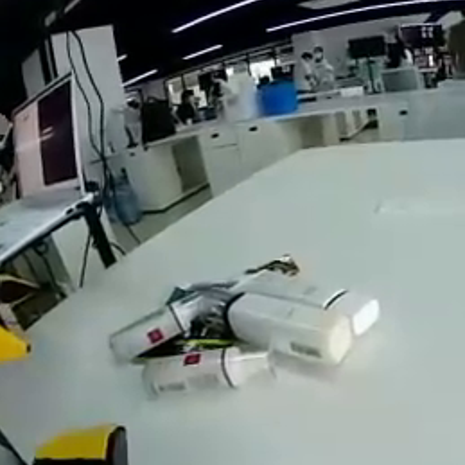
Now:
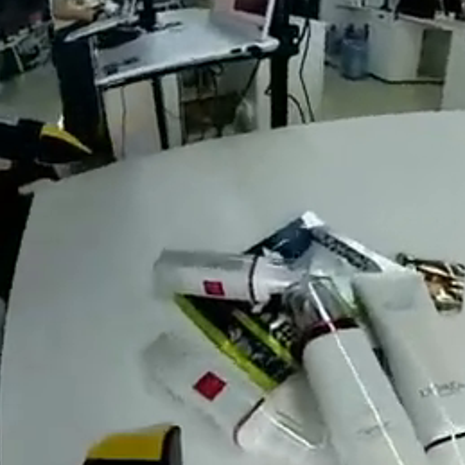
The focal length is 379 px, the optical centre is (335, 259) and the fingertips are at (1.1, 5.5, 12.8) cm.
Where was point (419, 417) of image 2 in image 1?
[310, 300]
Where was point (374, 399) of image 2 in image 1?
[280, 304]
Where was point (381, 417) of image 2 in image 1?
[289, 307]
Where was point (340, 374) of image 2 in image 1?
[254, 305]
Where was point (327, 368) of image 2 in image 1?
[246, 312]
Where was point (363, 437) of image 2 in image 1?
[288, 318]
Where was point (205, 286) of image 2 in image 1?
[149, 337]
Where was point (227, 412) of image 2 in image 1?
[211, 361]
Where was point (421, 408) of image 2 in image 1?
[308, 298]
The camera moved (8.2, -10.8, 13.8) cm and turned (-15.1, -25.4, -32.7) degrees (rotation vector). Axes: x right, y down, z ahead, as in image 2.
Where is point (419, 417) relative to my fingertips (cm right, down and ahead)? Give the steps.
In image 1: (310, 300)
Lens distortion: large, but it has little effect on this depth
Without the rotation = (310, 300) rotated by (15.1, 25.4, 32.7) degrees = (486, 231)
Disparity in y = 231 - 417 = -186 px
Pixels from centre = 231 - 259 = -28 px
Depth = (focal length * move down - pixels from centre * move ahead) / disparity = (379 * (-10.8) - (-28) * 13.8) / (-186) = (-4093.2 - (-386.4)) / (-186) = -3706.8 / (-186) = 19.9 cm
Right of the camera: about 4.8 cm
Down from the camera: about 9.0 cm
Offset = (right, down, depth) - fingertips = (4.8, 9.0, 19.9) - (1.1, 5.5, 12.8) = (3.7, 3.5, 7.1) cm
Between the fingers? no
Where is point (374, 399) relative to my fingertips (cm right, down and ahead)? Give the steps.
In image 1: (280, 304)
Lens distortion: small
Without the rotation = (280, 304) rotated by (15.1, 25.4, 32.7) degrees = (456, 218)
Disparity in y = 218 - 399 = -181 px
Pixels from centre = 218 - 259 = -41 px
Depth = (focal length * move down - pixels from centre * move ahead) / disparity = (379 * (-10.8) - (-41) * 13.8) / (-181) = (-4093.2 - (-565.8)) / (-181) = -3527.4 / (-181) = 19.5 cm
Right of the camera: about 2.1 cm
Down from the camera: about 7.6 cm
Offset = (right, down, depth) - fingertips = (2.1, 7.6, 19.5) - (1.1, 5.5, 12.8) = (1.0, 2.1, 6.7) cm
Between the fingers? no
